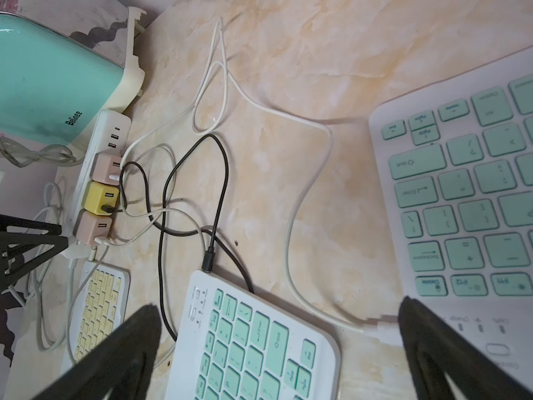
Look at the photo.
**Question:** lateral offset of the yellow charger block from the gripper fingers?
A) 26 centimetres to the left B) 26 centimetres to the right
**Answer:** A) 26 centimetres to the left

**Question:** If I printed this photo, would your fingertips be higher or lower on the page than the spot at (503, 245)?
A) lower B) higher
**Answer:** A) lower

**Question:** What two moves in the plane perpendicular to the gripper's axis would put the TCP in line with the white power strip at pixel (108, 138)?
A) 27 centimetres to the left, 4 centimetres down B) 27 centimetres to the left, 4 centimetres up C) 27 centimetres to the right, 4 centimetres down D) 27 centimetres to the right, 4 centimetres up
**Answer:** A) 27 centimetres to the left, 4 centimetres down

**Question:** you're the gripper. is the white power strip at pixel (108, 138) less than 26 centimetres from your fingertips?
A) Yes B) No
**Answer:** B) No

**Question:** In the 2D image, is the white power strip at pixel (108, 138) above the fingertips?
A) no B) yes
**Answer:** B) yes

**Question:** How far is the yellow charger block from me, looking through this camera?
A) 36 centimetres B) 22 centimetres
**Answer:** A) 36 centimetres

